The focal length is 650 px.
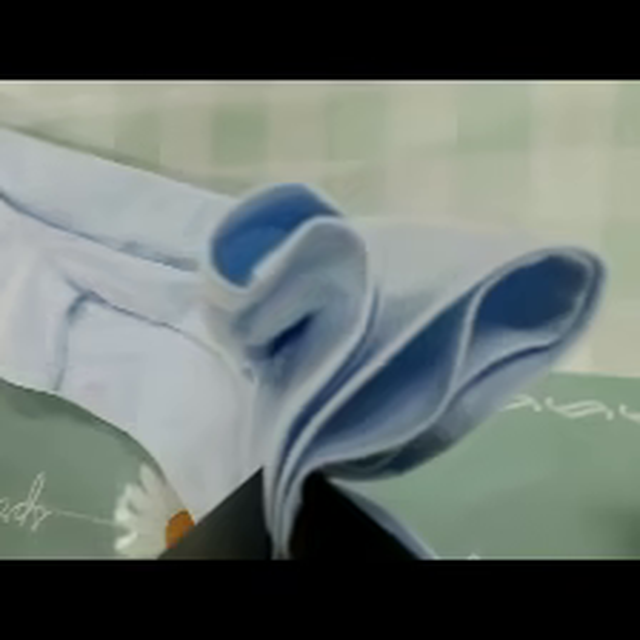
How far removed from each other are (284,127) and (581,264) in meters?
0.195

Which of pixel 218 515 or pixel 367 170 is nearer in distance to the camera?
pixel 218 515

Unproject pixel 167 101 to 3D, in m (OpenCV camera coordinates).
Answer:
(-0.075, -0.173, 0.447)

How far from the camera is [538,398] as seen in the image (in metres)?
0.356

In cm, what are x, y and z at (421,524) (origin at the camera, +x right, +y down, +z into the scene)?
(8.2, 9.6, 37.4)

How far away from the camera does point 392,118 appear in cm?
38.5

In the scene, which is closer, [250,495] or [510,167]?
[250,495]

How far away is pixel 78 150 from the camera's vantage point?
0.475 meters

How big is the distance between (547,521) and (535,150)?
201mm

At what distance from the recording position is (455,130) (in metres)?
0.371

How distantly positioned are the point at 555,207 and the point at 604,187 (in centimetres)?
2.4

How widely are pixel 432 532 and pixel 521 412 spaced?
84mm

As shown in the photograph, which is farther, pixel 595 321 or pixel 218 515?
pixel 595 321

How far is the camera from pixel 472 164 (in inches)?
14.49

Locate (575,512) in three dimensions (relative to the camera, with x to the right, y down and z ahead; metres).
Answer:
(0.159, 0.084, 0.351)

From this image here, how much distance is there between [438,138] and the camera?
0.375 m

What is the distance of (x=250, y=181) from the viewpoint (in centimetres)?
42.4

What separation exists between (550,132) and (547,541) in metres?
0.220

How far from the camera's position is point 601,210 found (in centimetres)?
34.2

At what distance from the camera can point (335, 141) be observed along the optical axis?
40.0 cm

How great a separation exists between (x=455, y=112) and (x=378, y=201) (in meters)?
0.064
